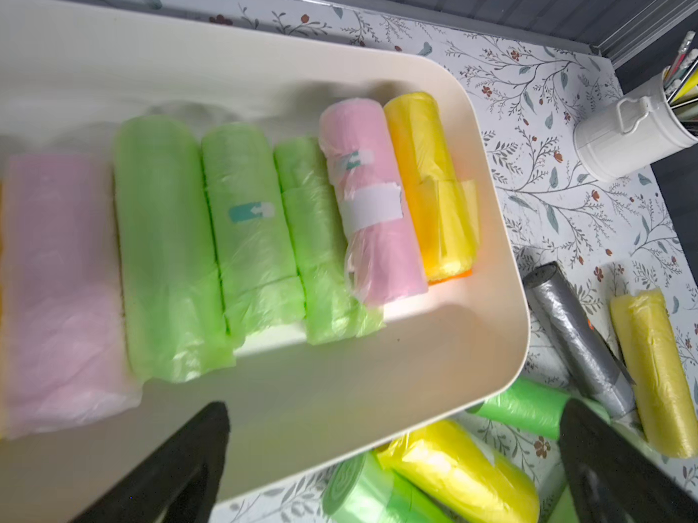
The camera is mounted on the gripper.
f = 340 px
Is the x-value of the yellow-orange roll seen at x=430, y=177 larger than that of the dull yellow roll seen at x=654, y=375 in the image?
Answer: no
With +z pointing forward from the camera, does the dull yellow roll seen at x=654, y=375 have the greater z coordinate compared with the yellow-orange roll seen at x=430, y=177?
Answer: yes
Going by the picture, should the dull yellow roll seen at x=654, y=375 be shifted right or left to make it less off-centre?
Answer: left
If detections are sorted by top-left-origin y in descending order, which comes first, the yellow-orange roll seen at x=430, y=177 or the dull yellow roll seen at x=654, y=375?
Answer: the dull yellow roll
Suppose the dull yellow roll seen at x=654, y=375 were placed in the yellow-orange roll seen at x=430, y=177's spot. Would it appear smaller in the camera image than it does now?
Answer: no
